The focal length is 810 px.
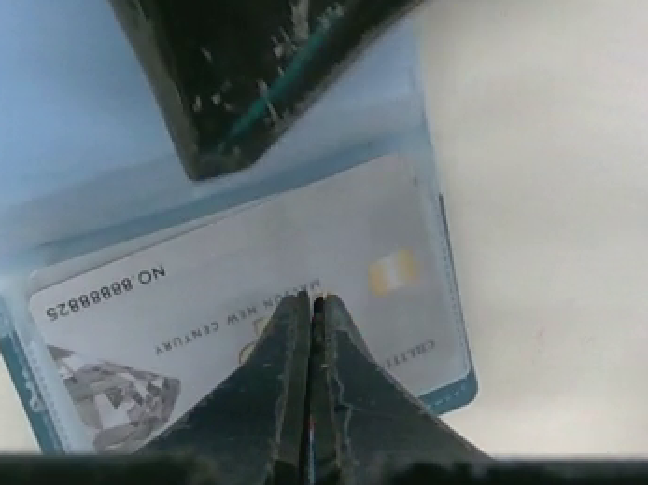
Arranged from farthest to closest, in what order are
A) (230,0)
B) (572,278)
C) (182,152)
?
(572,278) > (182,152) > (230,0)

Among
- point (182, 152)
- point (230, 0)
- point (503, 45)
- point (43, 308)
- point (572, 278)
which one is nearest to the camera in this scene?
point (230, 0)

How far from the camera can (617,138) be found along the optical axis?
0.681 feet

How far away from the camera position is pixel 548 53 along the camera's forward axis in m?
0.193

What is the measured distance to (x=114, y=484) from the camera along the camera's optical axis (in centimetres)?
3.4

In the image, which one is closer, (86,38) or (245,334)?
(86,38)

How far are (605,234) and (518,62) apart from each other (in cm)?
5.6

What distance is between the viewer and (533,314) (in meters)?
0.215

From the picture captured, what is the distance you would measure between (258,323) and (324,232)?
24 millimetres

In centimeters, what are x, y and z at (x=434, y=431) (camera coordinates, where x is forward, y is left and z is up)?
(8.5, -1.2, -2.0)

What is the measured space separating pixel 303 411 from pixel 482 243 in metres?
0.119

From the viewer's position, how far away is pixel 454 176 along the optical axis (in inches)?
7.64

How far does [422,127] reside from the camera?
17.7 cm

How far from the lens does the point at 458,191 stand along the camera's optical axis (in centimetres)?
19.6

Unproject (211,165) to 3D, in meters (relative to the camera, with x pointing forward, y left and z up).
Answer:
(0.140, 0.019, 0.014)

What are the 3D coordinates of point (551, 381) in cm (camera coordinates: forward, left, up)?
(22.4, -6.3, -3.8)

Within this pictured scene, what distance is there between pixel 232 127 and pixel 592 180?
114 mm

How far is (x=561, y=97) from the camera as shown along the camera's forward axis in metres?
0.198

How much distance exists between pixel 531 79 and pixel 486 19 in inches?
0.77

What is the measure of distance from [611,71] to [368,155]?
0.235 feet

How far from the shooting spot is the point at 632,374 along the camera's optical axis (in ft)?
0.767

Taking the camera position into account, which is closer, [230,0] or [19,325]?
[230,0]

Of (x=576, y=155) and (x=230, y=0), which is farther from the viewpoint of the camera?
(x=576, y=155)
